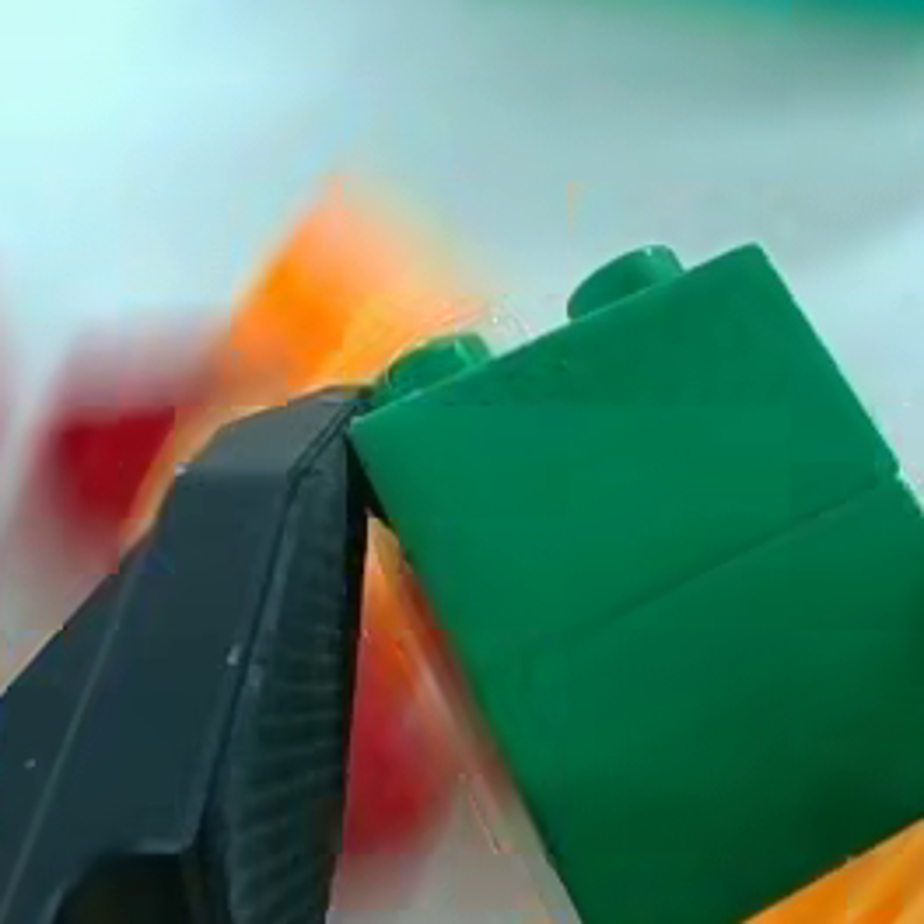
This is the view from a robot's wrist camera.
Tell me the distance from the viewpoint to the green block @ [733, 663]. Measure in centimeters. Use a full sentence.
From where the picture was taken, the green block @ [733, 663] is about 8.7 cm away.
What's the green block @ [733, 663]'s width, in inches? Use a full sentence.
The estimated width of the green block @ [733, 663] is 1.2 in.
